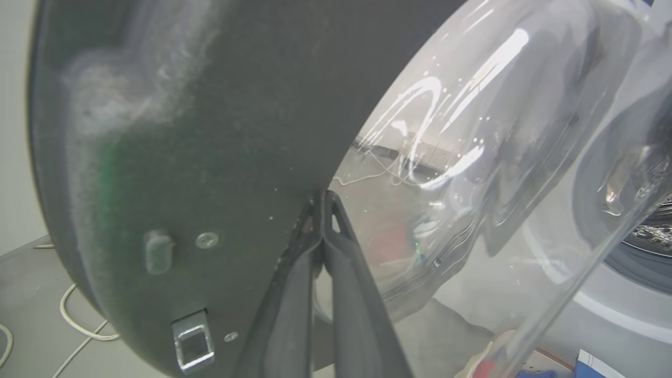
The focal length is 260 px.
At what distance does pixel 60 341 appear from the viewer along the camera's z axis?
484mm

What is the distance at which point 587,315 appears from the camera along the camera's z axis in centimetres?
41.7

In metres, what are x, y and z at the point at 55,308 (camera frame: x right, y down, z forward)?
(-0.609, 0.278, 0.530)

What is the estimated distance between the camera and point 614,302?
396mm

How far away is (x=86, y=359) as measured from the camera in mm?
469

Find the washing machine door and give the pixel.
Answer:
(210, 132)

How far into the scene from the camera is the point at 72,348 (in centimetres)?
47.9

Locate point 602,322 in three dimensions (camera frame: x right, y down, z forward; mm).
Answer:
(456, 239, 407)

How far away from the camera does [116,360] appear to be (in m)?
0.480

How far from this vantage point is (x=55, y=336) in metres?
0.487

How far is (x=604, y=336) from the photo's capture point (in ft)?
1.353
